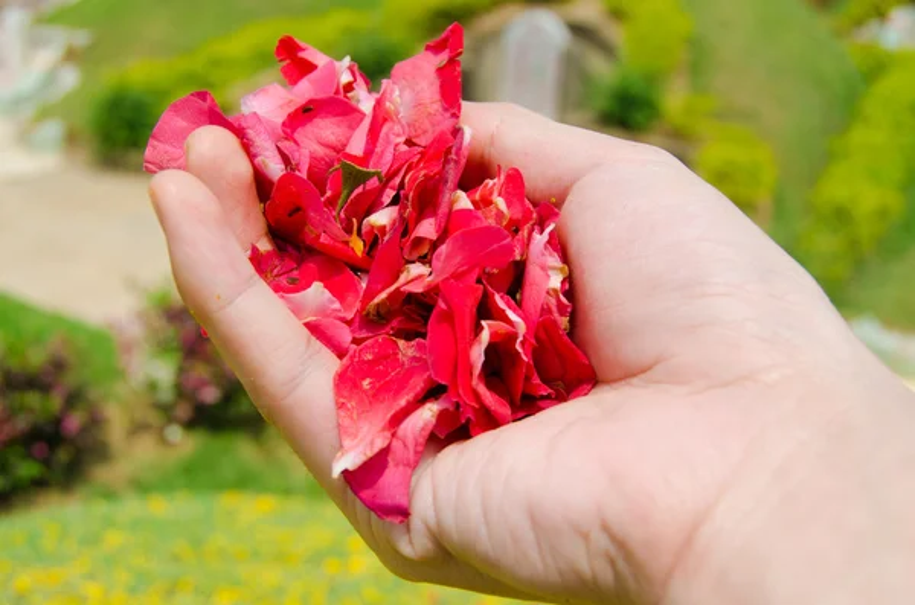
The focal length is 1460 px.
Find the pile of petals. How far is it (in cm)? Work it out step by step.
Location: (397, 258)
Opposite edges: (282, 38), (493, 427)
Size in the image = √((493 − 282)² + (427 − 38)²) = 443 px
Real size ≈ 9.5 cm
Distance from the camera = focal length × real size ÷ size in the image = 1460 × 9.5 ÷ 443 = 31.3 cm
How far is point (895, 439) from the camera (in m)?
0.281
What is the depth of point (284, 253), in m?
0.318
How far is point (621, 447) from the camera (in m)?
0.288
